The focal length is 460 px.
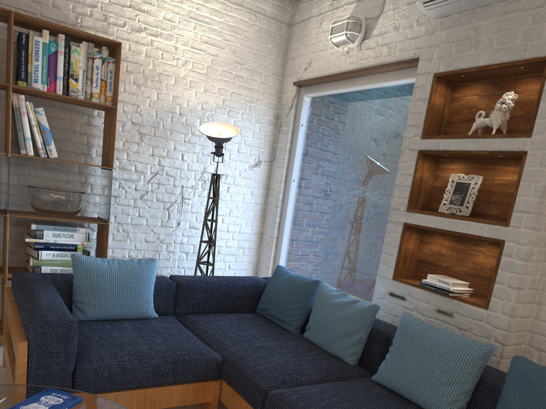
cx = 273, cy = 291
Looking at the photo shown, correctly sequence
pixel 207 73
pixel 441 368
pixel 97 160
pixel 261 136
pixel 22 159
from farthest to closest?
pixel 261 136 → pixel 207 73 → pixel 97 160 → pixel 22 159 → pixel 441 368

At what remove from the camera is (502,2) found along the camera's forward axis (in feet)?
7.83

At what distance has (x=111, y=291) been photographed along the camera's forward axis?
2.84 m

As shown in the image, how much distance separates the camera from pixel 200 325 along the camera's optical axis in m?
3.09

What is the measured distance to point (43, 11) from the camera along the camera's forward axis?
10.7ft

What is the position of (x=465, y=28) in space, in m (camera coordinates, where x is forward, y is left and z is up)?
(2.57, -1.06, 1.45)

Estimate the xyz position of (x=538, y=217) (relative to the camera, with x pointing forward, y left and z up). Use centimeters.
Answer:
(223, -128, 35)

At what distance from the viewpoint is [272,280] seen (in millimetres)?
3483

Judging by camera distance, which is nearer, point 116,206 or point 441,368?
point 441,368

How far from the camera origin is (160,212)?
13.3 ft

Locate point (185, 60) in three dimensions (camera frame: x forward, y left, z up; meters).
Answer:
(3.85, 0.73, 1.91)

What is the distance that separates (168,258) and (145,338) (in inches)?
66.0

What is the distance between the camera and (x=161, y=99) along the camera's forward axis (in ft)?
12.6

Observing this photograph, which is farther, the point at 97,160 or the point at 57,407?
the point at 97,160

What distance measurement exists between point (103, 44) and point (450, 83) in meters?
2.37

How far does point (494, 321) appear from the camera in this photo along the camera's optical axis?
2418 millimetres

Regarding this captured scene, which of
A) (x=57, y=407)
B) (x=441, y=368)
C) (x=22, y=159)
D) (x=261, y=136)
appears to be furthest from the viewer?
(x=261, y=136)

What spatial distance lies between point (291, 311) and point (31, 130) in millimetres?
2196

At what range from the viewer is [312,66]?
400 cm

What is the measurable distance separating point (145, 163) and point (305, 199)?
56.1 inches

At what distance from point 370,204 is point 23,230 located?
104 inches

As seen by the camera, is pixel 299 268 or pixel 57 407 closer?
pixel 57 407

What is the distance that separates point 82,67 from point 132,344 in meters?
2.03
